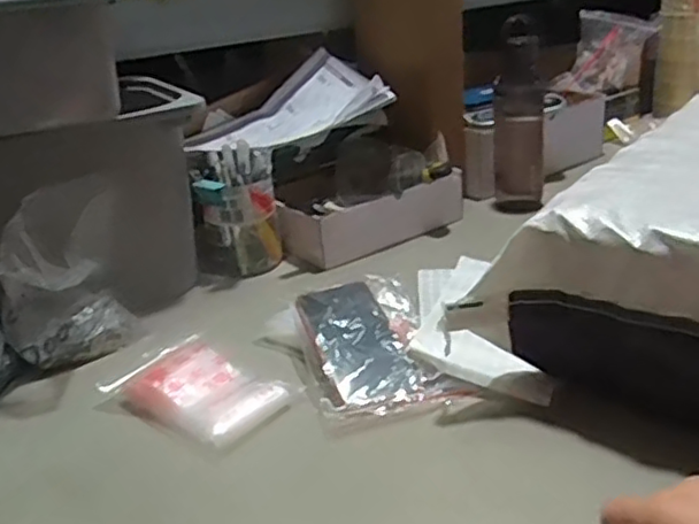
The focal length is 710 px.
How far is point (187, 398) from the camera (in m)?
0.62
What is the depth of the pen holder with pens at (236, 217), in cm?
87.2
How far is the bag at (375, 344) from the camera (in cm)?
65.6
